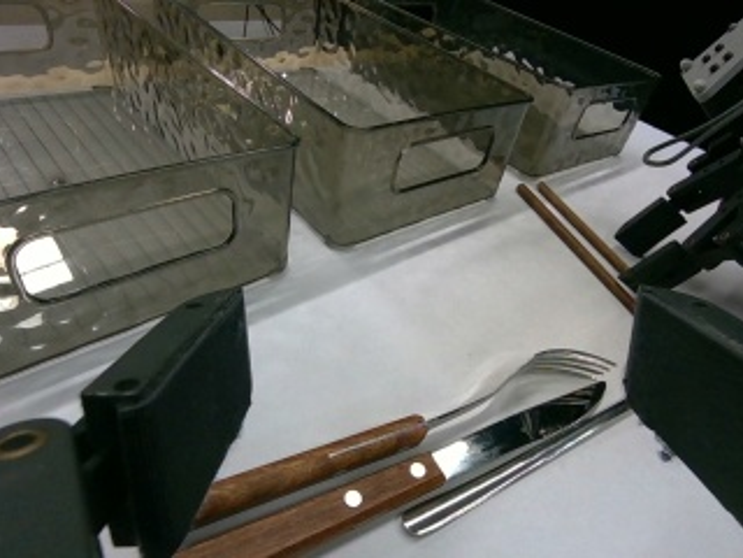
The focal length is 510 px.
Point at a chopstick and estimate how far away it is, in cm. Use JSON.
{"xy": [523, 191], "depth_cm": 38.7}
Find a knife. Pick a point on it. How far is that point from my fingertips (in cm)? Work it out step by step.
Where the fingertips would meet: at (441, 312), depth ≈ 11.4 cm
Knife: at (291, 531), depth ≈ 16.4 cm
Ahead = object depth - fingertip depth = 16.4 - 11.4 = 5.0 cm
Right of the fingertips ≈ -4.5 cm
Down from the fingertips ≈ 7.5 cm
Distance = √(ahead² + right² + down²) = √(5.0² + (-4.5)² + 7.5²) = 10.1 cm
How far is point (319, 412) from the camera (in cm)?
21.1
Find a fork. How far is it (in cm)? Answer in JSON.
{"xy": [270, 482], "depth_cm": 17.2}
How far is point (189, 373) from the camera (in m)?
0.07
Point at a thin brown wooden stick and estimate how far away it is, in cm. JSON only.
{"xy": [553, 224], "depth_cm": 35.9}
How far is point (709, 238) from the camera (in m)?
0.27
